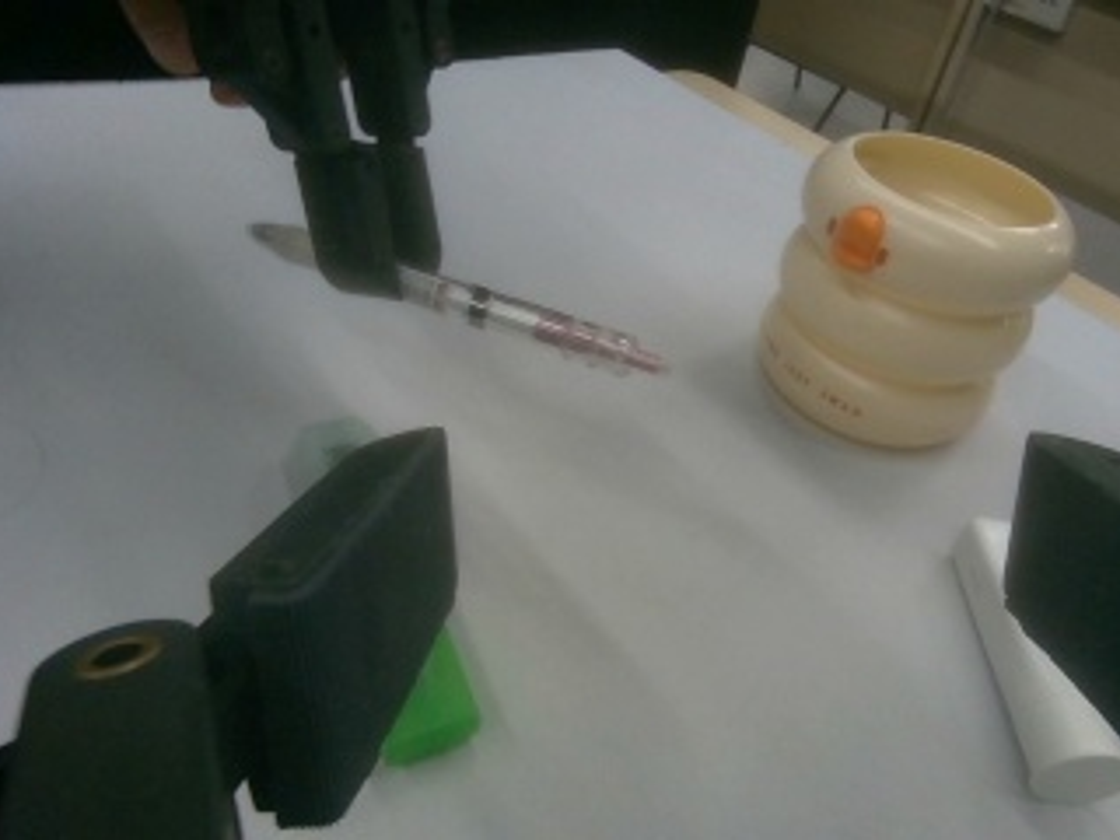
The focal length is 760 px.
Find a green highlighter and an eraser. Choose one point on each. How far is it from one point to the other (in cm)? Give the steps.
Green highlighter: pixel (435, 726), depth: about 18.0 cm
Eraser: pixel (1079, 761), depth: about 19.5 cm
Offset across the image: about 16.3 cm
Depth offset = 19.5 - 18.0 = 1.5 cm
Total distance = sqrt(offset across the image^2 + depth offset^2) = sqrt(16.3^2 + 1.5^2) = 16.4 cm
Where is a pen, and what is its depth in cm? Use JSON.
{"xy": [582, 341], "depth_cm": 21.6}
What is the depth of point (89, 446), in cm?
24.3
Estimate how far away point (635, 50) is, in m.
1.185
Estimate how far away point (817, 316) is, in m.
0.290
